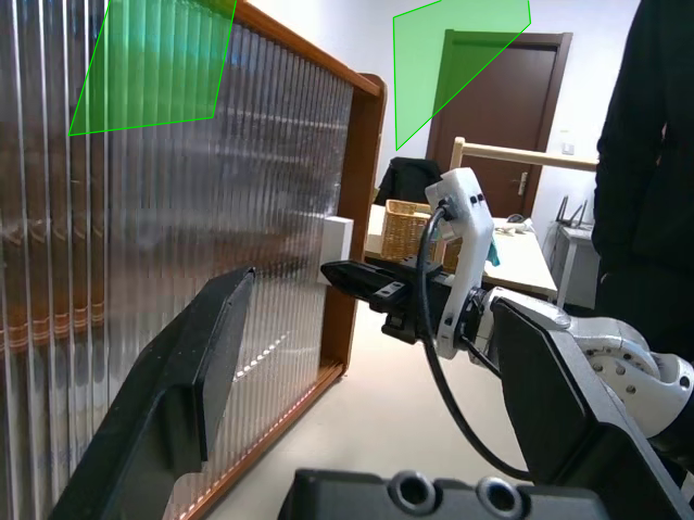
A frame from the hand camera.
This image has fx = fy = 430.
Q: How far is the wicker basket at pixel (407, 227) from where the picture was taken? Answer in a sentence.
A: It's about 107.5 centimetres away.
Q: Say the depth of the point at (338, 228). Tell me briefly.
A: Estimated at 37.3 centimetres.
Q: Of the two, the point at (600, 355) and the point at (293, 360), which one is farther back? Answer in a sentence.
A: That's the point at (293, 360).
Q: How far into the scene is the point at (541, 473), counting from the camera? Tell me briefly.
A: Estimated at 8.1 centimetres.
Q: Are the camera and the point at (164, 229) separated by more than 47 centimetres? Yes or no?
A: No.
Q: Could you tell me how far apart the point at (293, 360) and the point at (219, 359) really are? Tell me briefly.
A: roughly 31.4 centimetres
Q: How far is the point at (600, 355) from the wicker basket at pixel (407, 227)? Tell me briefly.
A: 82.7 centimetres
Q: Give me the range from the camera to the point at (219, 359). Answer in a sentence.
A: It's about 7.7 centimetres away.
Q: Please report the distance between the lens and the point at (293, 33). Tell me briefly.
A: 25.9 centimetres, roughly.
